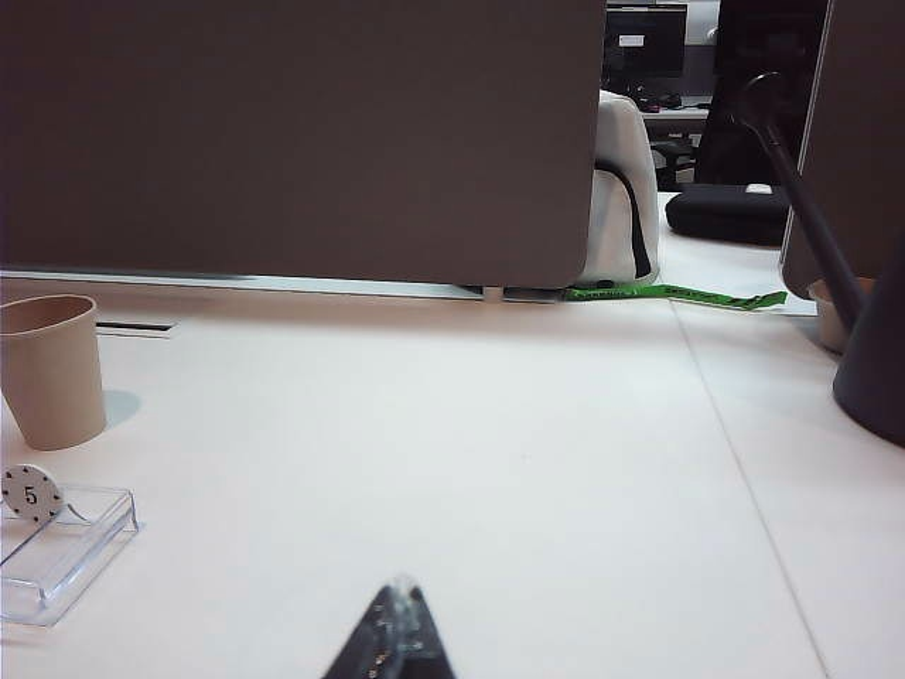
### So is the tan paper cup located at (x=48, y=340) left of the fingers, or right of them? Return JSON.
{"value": "left"}

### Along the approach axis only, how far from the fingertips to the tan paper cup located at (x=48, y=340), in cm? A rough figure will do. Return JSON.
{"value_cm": 29}

